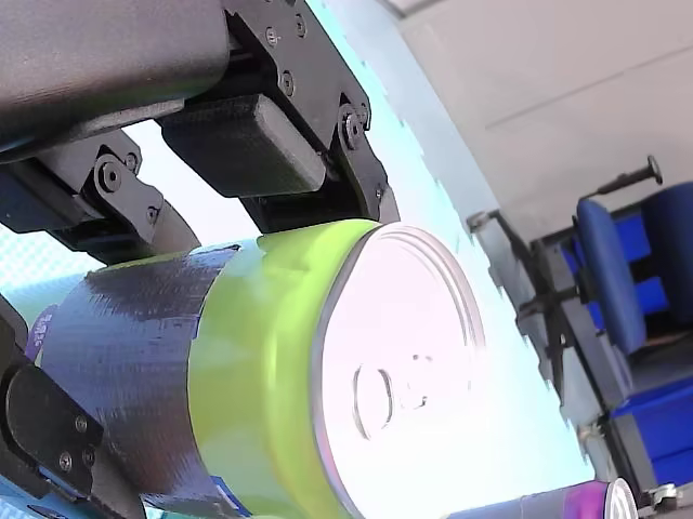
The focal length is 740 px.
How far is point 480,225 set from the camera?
7.232 feet

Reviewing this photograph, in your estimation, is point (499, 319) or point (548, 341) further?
point (548, 341)

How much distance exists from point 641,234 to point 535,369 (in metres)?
2.10

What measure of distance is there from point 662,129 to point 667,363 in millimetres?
1184

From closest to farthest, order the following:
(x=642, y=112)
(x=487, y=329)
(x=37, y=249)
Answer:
(x=37, y=249)
(x=487, y=329)
(x=642, y=112)

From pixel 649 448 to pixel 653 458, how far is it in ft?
0.26

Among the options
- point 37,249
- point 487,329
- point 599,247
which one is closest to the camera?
point 37,249

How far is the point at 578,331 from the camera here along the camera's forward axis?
2.70 m

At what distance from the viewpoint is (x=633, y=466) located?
3012 millimetres

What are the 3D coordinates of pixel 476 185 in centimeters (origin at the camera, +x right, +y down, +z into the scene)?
(61.8, -37.8, 240.9)

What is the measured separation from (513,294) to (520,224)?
395 millimetres

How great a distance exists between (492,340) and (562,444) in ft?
0.55

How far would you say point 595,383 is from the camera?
9.351 feet

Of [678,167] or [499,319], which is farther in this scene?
[678,167]

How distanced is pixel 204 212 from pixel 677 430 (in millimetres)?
3238

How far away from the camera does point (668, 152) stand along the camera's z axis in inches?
88.04

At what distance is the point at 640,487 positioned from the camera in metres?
3.04

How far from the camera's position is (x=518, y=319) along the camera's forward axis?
83.81 inches

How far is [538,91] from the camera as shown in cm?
229.1

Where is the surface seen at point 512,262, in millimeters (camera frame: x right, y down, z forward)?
(751, -118, 2438)

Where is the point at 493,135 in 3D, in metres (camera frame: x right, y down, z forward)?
(0.696, -0.566, 2.442)

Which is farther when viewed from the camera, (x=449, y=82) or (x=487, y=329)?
(x=449, y=82)

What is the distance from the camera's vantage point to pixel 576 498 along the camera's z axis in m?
0.21
